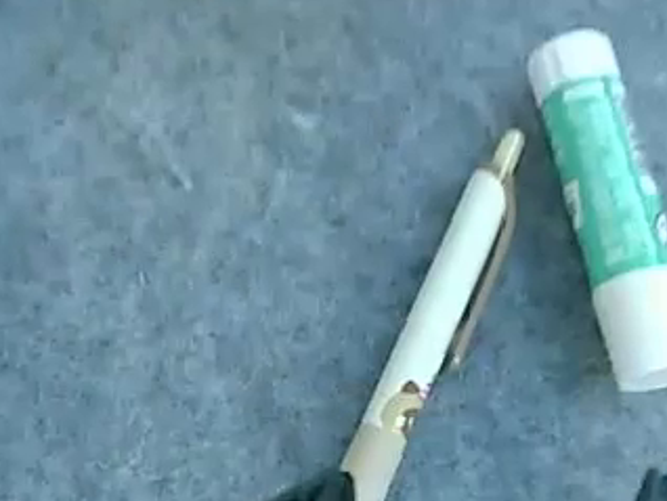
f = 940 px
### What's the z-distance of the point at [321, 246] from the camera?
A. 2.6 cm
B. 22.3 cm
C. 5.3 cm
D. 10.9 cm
B

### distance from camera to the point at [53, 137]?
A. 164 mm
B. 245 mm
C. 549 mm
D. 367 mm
B

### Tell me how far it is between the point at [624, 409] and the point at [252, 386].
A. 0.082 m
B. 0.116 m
A

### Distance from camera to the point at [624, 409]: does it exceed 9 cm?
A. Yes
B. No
A

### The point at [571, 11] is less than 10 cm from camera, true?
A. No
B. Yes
A

